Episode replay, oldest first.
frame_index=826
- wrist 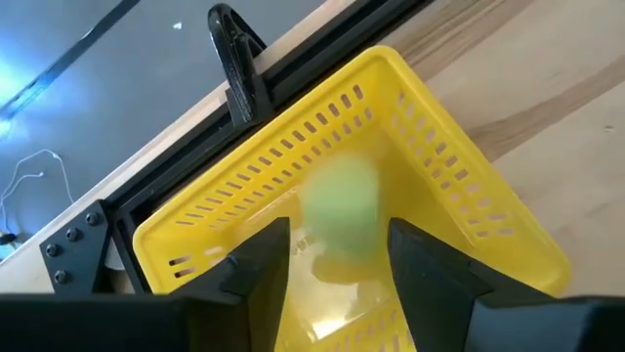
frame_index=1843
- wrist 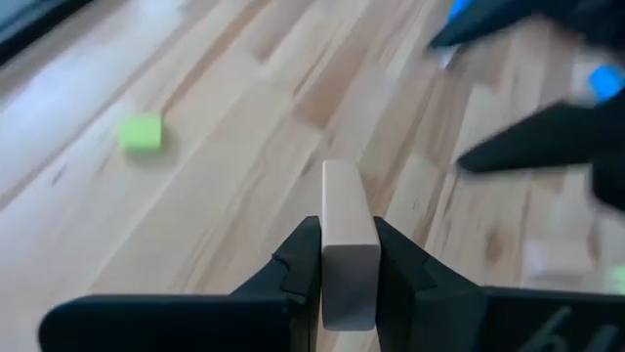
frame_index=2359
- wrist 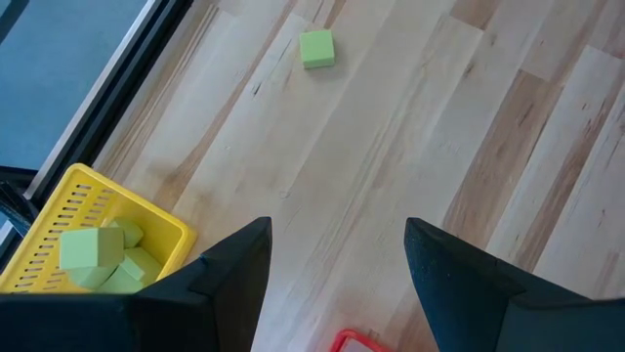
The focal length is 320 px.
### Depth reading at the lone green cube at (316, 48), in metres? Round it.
About 0.30 m.

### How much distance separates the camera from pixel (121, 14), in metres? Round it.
The depth is 1.11 m.

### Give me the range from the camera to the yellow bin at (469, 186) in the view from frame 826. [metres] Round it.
The camera is 0.13 m from the yellow bin at (469, 186) in the view from frame 826.

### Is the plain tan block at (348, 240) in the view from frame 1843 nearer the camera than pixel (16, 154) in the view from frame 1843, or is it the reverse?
Pretty sure it's the plain tan block at (348, 240) in the view from frame 1843.

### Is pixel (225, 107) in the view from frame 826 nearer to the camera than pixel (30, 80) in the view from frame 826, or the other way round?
Pixel (225, 107) in the view from frame 826, I think.

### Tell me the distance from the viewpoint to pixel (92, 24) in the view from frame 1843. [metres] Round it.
0.32 m from the camera.

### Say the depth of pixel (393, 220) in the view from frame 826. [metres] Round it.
Close to 0.11 m.

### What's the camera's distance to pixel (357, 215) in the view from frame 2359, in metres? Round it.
It's about 0.29 m away.

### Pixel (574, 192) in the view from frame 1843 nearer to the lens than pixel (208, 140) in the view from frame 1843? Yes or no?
No.

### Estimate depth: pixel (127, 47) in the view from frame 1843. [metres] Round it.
Roughly 0.31 m.

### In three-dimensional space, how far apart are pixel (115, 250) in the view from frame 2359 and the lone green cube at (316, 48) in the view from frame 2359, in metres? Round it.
roughly 0.25 m

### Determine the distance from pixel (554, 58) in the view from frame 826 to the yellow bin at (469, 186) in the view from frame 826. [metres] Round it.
Close to 0.10 m.

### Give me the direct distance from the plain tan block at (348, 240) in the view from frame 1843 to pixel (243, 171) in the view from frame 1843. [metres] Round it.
Looks like 0.22 m.

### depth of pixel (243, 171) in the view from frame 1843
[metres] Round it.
The camera is 0.29 m from pixel (243, 171) in the view from frame 1843.

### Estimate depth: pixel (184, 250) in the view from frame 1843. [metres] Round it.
Roughly 0.25 m from the viewpoint.

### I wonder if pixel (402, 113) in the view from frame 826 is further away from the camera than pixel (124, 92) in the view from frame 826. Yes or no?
No.

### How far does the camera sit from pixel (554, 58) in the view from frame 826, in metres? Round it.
Depth: 0.16 m.

